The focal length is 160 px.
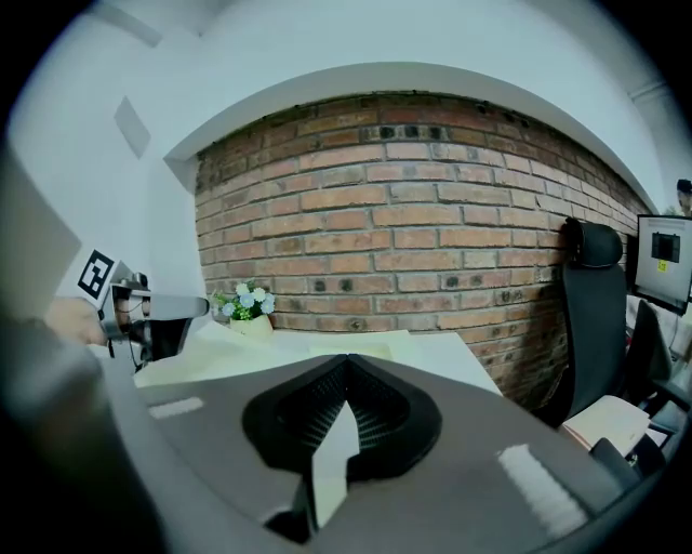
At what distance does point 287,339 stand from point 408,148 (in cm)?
63.1

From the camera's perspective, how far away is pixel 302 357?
14.44 inches

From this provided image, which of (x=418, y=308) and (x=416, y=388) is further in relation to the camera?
(x=418, y=308)

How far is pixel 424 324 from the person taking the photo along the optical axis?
16.84 inches

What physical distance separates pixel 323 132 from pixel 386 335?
55.7 cm

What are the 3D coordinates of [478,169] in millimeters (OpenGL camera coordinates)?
(352, 284, -326)

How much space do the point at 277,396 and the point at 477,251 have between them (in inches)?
19.76

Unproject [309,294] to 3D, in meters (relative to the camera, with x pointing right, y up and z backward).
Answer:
(-0.113, -0.060, -0.467)

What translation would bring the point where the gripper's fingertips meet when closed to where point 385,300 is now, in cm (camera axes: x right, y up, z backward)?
(10.8, -1.8, -32.7)

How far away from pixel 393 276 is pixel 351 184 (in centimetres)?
26.4

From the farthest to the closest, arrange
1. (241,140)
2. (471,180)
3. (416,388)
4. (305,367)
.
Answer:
(241,140) > (471,180) > (305,367) > (416,388)

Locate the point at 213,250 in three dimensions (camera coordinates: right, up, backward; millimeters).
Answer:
(-494, 87, -496)

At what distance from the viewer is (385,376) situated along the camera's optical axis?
0.245 feet

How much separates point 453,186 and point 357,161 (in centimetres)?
25.9

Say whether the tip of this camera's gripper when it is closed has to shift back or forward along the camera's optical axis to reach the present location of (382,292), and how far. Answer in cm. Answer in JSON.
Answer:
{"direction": "forward", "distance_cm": 32.6}

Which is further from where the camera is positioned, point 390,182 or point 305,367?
point 390,182

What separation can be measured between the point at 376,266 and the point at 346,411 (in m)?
0.33

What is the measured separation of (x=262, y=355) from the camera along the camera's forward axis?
373 mm

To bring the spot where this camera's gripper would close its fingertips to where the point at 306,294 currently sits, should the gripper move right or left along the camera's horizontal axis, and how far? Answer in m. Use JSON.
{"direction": "left", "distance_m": 0.116}

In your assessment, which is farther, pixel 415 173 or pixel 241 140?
pixel 241 140

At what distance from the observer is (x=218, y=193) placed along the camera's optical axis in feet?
1.49

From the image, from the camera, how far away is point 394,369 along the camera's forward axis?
0.271 ft

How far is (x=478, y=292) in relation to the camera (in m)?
0.39

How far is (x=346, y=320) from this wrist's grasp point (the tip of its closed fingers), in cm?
36.5

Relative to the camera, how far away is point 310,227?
42.9cm

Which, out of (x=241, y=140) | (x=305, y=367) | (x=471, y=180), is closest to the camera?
(x=305, y=367)

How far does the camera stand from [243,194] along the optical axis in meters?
0.44
